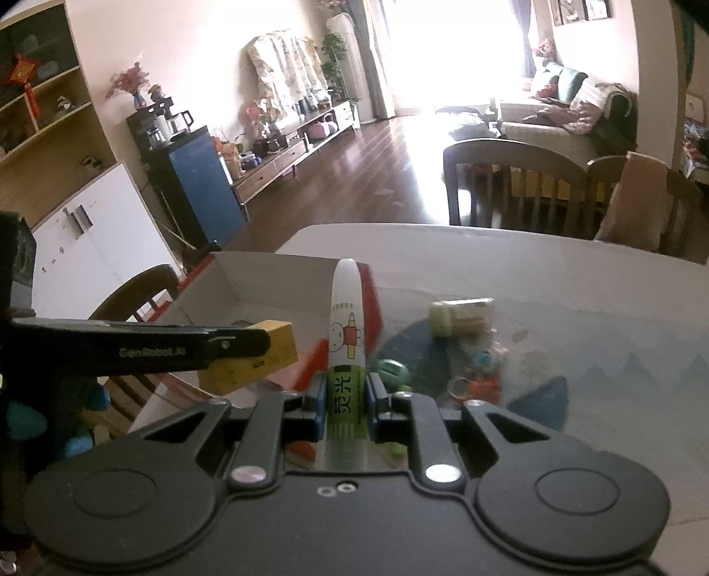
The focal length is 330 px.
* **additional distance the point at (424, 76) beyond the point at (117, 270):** 2.1m
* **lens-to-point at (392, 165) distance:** 2.9m
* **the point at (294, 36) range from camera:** 2.9m
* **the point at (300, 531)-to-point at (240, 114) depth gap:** 2.6m
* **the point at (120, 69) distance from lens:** 1.5m
